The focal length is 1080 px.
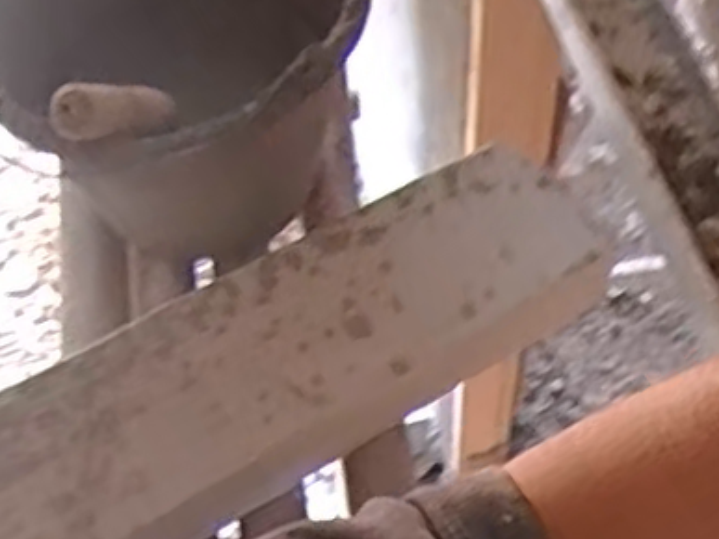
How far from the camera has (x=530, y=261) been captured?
809 millimetres

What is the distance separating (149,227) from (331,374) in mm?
242

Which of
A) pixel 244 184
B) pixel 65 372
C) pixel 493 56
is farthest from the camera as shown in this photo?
pixel 493 56

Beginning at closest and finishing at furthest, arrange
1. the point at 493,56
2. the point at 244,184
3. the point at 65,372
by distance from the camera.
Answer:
the point at 65,372 < the point at 244,184 < the point at 493,56

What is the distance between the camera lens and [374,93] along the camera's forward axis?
203.6 centimetres

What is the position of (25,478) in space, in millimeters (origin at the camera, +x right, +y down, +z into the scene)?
(-215, 134, 698)

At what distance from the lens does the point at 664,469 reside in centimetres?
24.3

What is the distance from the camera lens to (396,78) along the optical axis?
79.25 inches

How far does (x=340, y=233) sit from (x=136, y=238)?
7.81 inches

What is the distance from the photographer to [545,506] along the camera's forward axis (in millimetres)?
254

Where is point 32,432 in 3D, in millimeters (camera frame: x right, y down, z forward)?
(-211, 105, 703)

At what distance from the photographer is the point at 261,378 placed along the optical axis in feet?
2.415

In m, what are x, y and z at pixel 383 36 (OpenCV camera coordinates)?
(0.043, -0.415, 1.949)

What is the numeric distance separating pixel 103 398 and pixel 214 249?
237mm

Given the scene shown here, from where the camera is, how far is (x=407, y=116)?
203.0cm

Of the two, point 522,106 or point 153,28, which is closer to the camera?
point 153,28

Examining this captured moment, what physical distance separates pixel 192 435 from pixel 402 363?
0.151 meters

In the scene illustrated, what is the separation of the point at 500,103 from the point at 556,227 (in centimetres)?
70.8

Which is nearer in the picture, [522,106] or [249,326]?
[249,326]

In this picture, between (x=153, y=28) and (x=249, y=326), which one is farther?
(x=153, y=28)

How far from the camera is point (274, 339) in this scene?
2.489 feet

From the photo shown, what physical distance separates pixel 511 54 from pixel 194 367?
799mm

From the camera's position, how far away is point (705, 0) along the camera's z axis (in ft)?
9.033
